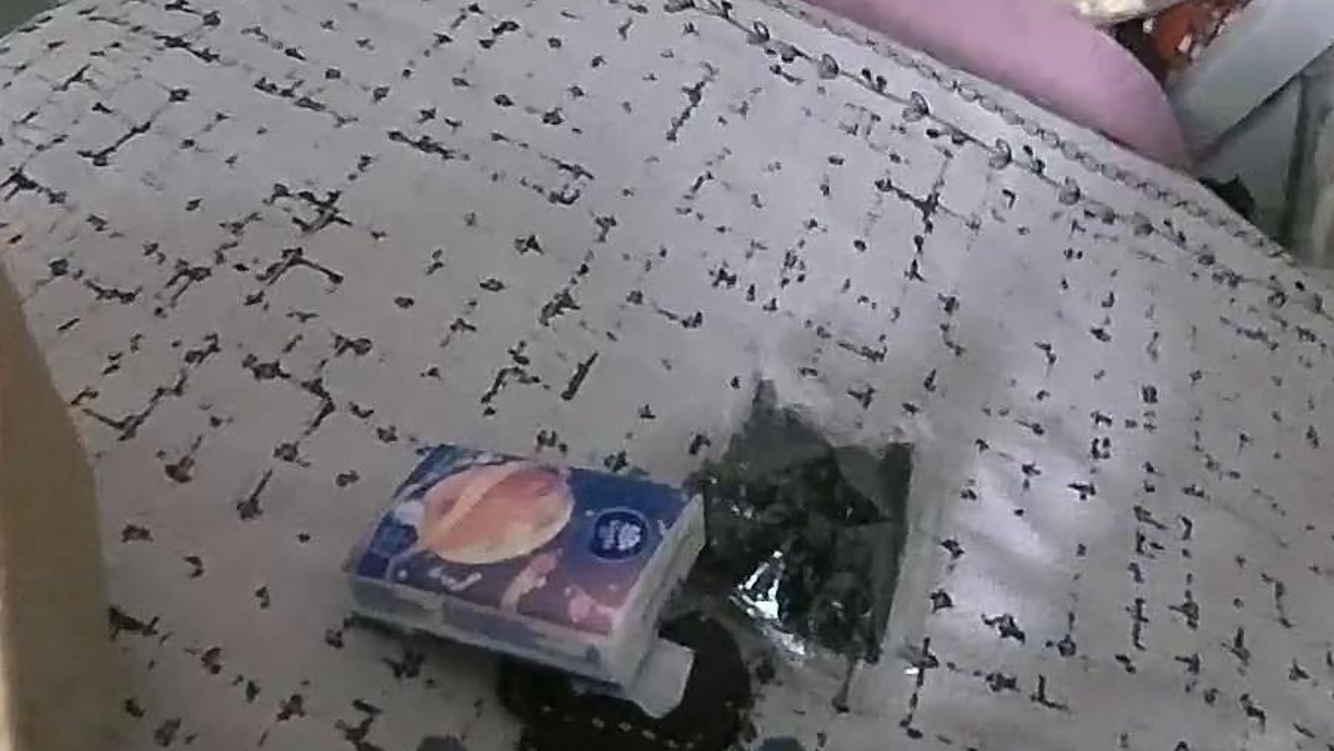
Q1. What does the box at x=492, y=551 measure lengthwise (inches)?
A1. 2.8 inches.

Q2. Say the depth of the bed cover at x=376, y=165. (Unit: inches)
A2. 14.0 inches.

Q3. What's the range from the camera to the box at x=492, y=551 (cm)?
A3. 24.6 centimeters.

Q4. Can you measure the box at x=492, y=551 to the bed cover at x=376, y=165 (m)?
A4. 0.173 meters.

